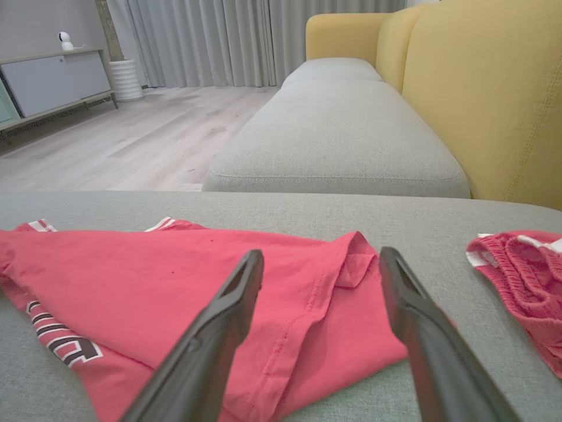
Assess if the seamed yellow backrest @ x=557, y=105 is at a larger distance from the camera than the low cabinet @ x=13, y=88. no
Range to the surface at x=500, y=344? Spell it out. eighteen centimetres
The surface at x=538, y=99 and the surface at x=257, y=57: how much farther off is the second one? Spell it out. three hundred six centimetres
